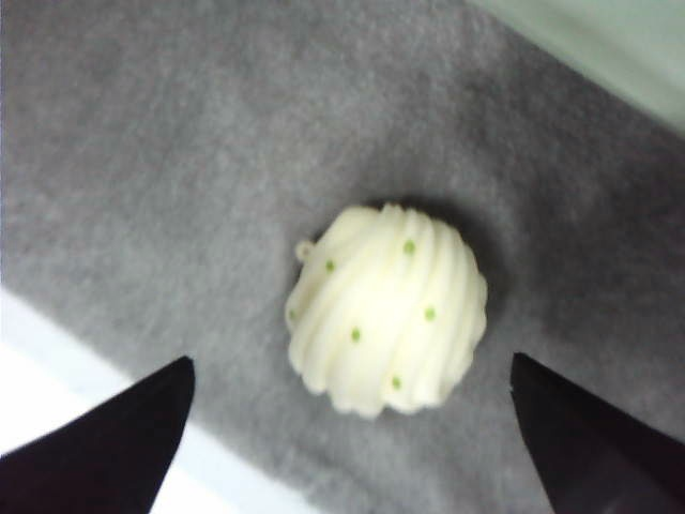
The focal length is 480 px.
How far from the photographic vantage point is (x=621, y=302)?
13.6 cm

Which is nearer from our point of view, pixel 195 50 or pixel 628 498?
pixel 628 498

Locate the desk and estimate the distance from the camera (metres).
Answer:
(162, 162), 0.151 metres

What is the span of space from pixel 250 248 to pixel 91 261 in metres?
0.055

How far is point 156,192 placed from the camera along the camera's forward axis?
153 millimetres

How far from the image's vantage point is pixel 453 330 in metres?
0.121

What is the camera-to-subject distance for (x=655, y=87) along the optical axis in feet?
0.416

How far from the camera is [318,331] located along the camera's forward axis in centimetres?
12.7

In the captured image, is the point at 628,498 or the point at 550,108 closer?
the point at 628,498

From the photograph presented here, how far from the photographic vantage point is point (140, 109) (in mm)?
150

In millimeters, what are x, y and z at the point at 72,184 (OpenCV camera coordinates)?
(-90, -23, 157)

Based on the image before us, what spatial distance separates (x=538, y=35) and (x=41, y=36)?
149 millimetres

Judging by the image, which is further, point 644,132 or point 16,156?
point 16,156

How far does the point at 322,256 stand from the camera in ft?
0.424

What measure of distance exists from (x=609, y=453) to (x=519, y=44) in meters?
0.103

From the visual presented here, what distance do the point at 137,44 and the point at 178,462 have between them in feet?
0.444

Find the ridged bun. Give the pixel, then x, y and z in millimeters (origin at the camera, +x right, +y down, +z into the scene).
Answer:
(387,311), at (9, 14, 121)

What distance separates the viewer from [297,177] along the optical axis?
14.6 centimetres

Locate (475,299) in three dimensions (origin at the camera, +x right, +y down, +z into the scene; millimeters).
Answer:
(32, 11, 124)
